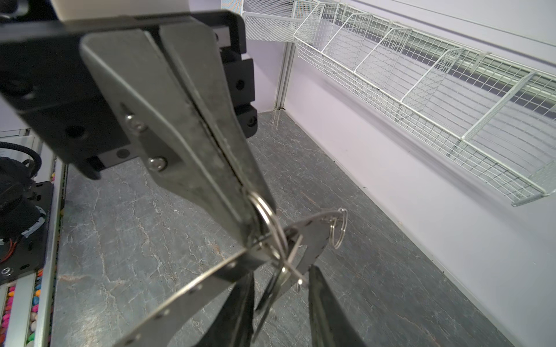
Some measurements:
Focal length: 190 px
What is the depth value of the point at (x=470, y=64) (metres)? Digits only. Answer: 0.366
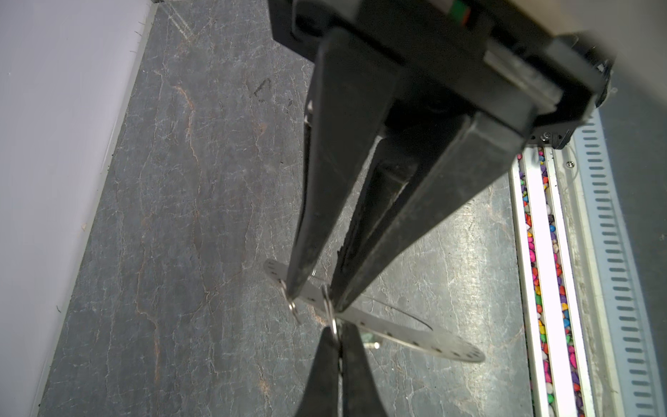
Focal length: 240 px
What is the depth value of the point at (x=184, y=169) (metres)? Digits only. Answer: 0.442
